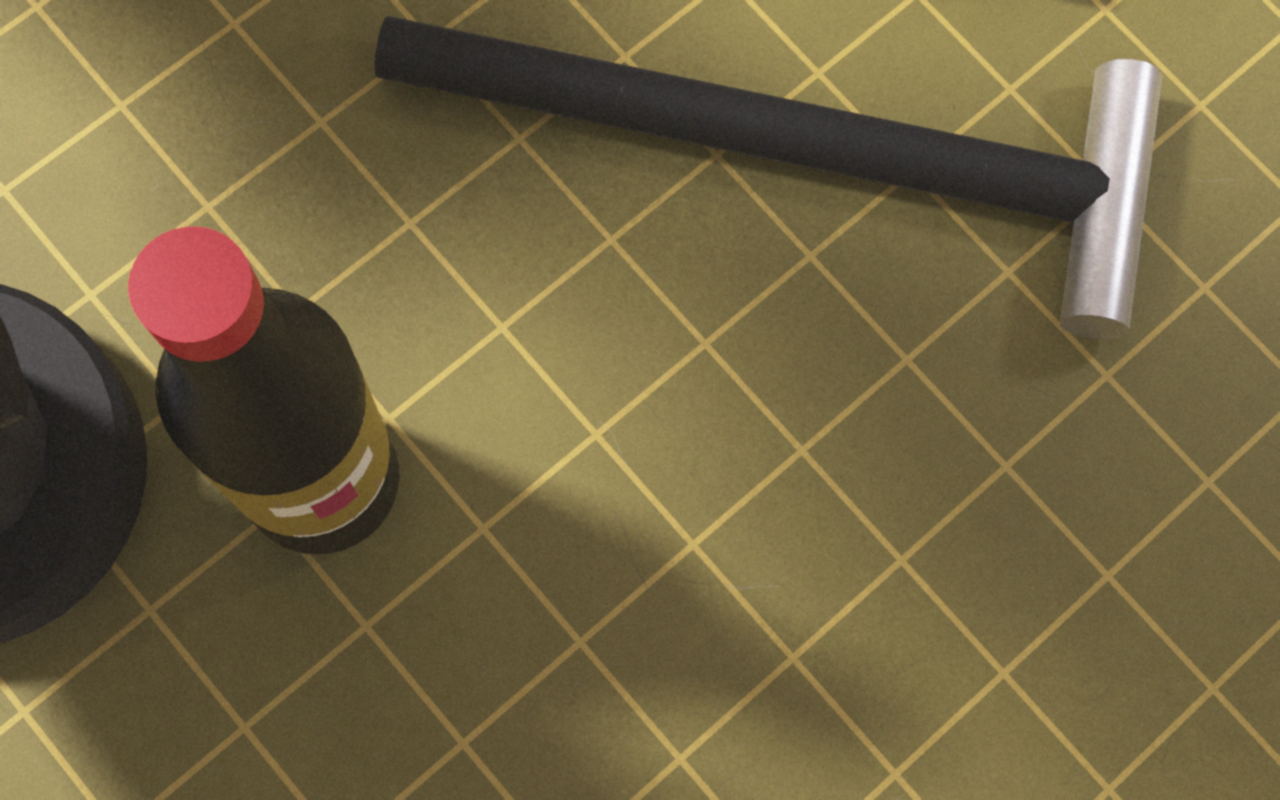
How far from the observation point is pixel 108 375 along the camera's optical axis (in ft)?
1.965

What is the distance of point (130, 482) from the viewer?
1.964 ft

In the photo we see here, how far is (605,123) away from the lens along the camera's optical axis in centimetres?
65.6

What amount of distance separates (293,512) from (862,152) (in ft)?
0.869

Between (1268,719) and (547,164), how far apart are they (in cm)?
35.2

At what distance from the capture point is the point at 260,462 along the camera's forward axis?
0.478m

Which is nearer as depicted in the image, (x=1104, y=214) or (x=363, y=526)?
(x=363, y=526)

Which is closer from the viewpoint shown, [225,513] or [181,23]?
[225,513]

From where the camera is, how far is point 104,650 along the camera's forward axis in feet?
1.990

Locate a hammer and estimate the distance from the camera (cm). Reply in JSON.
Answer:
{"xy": [840, 142], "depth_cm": 64.6}

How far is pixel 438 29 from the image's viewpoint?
2.134 feet

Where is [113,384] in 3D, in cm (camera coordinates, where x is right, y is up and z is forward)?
(-19.2, 0.6, 59.9)

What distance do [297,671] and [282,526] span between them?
2.90 inches

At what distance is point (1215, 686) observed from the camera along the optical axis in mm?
624

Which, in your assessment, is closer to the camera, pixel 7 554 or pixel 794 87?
pixel 7 554

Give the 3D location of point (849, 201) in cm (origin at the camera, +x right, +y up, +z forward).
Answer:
(8.5, 8.0, 66.6)

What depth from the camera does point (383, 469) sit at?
57.9 cm

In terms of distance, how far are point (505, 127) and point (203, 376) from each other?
0.868 feet
